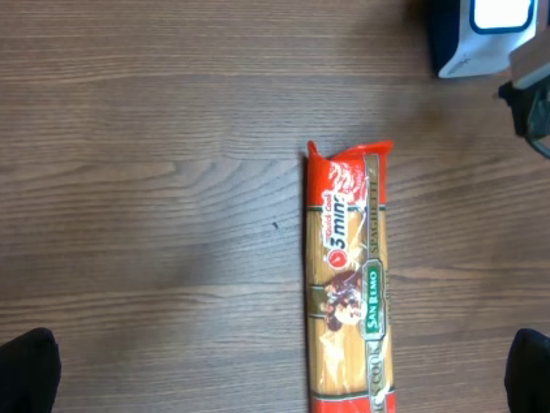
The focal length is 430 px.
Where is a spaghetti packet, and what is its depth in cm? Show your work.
Pixel: (348, 330)
Edge pixels: (306, 289), (385, 288)
Size in pixels = √((385 - 306)² + (289 - 288)²) = 79 px
Physical size ≈ 7.8 cm
Depth = focal length · physical size / size in pixels = 430 · 7.8 / 79 = 42.5 cm
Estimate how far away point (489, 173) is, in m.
0.483
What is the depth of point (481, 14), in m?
0.415
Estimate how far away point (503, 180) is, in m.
0.486
